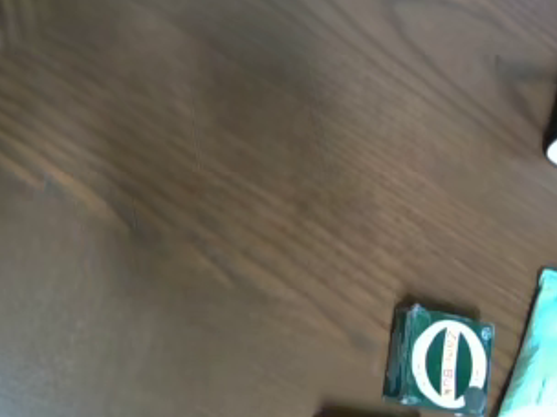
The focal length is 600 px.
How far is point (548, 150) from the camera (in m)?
0.443
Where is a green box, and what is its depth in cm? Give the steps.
Position in the image: (440, 342)
Opposite edges: (390, 353), (488, 368)
Apparent size = √((488 − 390)² + (368 − 353)²) = 99 px
Actual size ≈ 6.5 cm
Depth = focal length × actual size ÷ apparent size = 600 × 6.5 ÷ 99 = 39.4 cm
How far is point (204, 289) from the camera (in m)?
0.379
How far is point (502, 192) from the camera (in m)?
0.438
